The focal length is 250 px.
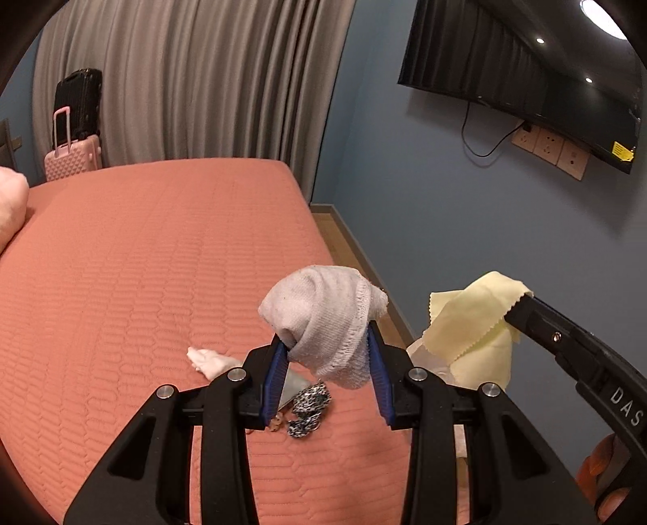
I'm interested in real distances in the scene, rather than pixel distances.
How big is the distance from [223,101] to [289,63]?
45.7cm

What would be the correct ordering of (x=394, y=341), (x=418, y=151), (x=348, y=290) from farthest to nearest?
(x=394, y=341) → (x=418, y=151) → (x=348, y=290)

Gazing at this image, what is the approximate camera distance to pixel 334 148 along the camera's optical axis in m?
1.568

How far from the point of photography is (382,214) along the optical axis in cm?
122.3

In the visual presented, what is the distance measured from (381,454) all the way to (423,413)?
316mm

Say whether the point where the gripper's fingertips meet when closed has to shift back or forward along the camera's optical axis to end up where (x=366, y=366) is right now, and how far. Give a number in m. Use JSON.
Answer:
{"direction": "back", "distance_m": 0.025}

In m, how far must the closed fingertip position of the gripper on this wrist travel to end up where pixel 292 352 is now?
0.033

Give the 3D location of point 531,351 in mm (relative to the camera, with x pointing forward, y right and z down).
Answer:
(499, 579, 249)

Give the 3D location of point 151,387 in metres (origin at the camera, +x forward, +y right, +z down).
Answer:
(0.268, -0.262, 0.183)

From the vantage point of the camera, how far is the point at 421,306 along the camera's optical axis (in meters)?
0.975

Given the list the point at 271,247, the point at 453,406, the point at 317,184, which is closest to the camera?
the point at 453,406

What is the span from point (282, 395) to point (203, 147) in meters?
1.521

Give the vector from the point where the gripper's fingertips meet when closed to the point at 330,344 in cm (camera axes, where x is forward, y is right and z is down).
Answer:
(-3.0, 0.1, -0.1)

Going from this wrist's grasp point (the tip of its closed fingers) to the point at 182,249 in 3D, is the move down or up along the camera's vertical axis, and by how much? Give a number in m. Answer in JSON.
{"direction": "up", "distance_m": 0.068}

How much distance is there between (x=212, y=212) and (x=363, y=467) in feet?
2.309

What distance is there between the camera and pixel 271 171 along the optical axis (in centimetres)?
100.8

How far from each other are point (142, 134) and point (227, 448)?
1747 millimetres

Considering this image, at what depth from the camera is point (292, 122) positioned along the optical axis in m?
1.387

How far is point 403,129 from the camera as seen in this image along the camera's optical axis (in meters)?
0.991

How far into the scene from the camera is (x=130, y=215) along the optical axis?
0.573m

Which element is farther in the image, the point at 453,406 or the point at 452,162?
the point at 452,162

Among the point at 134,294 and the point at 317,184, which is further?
the point at 317,184

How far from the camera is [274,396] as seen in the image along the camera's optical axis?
77 mm

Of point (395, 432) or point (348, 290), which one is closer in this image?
point (348, 290)

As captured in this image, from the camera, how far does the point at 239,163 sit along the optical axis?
1030 millimetres

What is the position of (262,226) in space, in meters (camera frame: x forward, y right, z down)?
(0.651, -0.175, -0.102)

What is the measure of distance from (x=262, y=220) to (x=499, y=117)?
79.2 centimetres
